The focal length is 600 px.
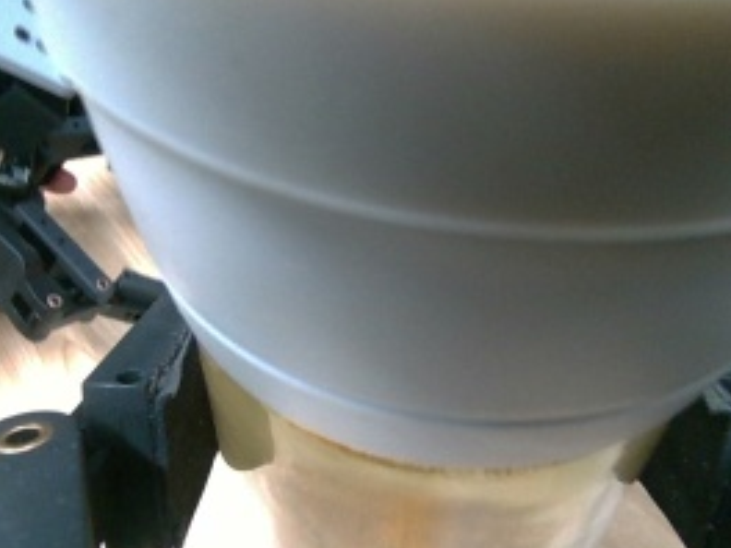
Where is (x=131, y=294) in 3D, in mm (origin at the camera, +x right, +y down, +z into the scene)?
(-83, 7, 212)

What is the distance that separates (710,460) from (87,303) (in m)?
0.196

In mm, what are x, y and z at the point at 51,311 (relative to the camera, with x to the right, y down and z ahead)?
(-107, 13, 204)

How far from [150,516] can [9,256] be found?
165 millimetres

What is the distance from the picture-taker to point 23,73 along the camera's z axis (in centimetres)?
18.8

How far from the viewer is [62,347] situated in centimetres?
25.7

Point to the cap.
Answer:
(497, 175)

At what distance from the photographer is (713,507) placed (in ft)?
0.236

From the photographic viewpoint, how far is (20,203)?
0.703 feet

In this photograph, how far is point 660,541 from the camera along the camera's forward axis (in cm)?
18.5

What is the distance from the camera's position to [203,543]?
19.6 centimetres

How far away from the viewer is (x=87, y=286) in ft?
0.678

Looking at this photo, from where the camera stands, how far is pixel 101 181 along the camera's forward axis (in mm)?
309
